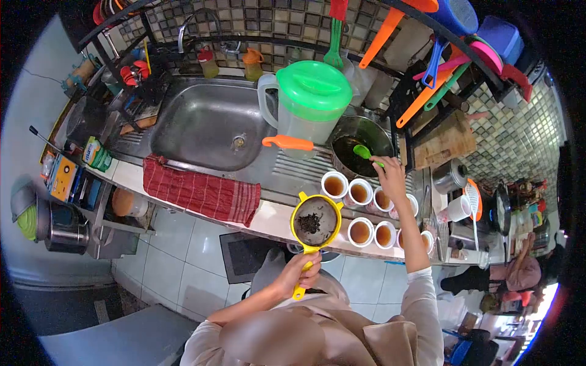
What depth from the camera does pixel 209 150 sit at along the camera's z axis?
664 millimetres

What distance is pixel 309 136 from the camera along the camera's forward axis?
1.509ft

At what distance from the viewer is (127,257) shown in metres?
1.159

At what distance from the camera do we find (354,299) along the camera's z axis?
1.204m

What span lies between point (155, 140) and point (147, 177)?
184 millimetres

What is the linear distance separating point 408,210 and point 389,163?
123 mm

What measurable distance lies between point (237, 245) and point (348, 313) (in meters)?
1.116

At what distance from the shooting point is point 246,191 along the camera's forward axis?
0.505 metres

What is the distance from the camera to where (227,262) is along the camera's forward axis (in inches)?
49.12

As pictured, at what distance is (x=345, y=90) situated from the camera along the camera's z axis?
13.10 inches

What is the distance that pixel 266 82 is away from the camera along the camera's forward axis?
33.9 cm

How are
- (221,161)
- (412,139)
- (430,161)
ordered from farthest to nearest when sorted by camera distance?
(221,161) > (412,139) > (430,161)

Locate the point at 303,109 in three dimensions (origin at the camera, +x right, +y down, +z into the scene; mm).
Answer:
(36, -161, 360)

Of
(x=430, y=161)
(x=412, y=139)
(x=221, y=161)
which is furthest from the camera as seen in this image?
(x=221, y=161)

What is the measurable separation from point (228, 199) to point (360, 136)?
0.449 meters

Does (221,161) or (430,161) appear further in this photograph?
(221,161)

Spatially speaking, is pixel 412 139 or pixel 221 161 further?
pixel 221 161

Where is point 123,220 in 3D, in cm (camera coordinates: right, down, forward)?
(-119.9, 23.5, 98.3)

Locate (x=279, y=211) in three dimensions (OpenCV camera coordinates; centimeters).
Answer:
(-1.6, 6.0, 48.8)

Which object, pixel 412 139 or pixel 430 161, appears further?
pixel 412 139

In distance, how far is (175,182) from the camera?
0.496m

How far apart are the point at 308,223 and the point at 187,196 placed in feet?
1.157

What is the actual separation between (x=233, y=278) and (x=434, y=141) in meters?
1.371
